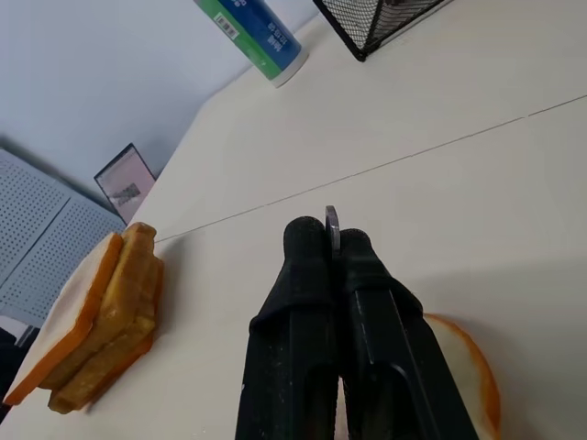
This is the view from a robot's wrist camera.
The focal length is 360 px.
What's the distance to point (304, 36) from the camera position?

roughly 525 mm

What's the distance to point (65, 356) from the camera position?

roughly 270 mm

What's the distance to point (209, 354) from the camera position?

roughly 228 mm

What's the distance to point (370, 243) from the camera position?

roughly 90 mm

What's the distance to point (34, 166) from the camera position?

roughly 1314 mm

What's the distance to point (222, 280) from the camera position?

roughly 271 mm

